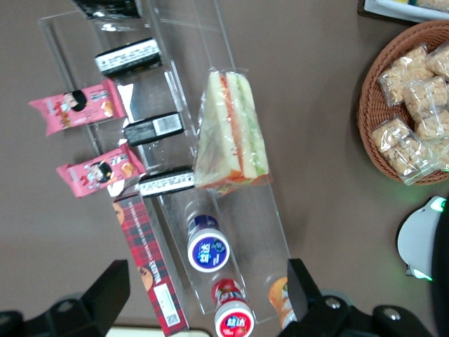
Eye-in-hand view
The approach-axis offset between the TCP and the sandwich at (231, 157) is 0.101 m.
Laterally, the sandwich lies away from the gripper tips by 0.013 m right.
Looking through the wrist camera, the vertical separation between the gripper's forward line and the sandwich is 0.051 m up.
